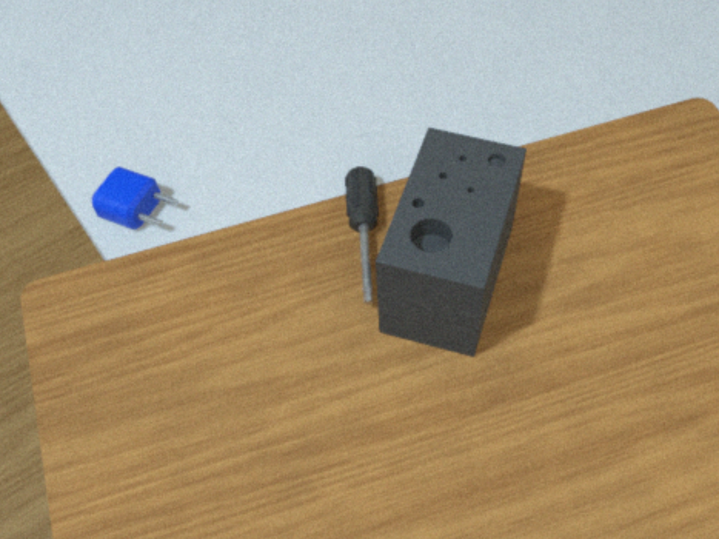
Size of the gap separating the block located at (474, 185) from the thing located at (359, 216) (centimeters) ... 0.8
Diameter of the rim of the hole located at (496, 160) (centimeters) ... 1.0
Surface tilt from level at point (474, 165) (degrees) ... 1
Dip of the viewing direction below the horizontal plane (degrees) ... 55
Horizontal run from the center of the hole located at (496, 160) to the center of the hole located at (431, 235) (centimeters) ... 6.6
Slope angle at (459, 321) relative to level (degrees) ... 90
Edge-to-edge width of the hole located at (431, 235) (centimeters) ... 2.3
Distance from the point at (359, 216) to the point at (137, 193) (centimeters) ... 14.4
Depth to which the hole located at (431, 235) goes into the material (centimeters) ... 1.5
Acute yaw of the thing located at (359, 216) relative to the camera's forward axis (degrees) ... 1
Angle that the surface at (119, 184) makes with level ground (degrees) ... 0
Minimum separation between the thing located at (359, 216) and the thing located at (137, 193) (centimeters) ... 11.0
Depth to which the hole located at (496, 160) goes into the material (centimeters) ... 0.4
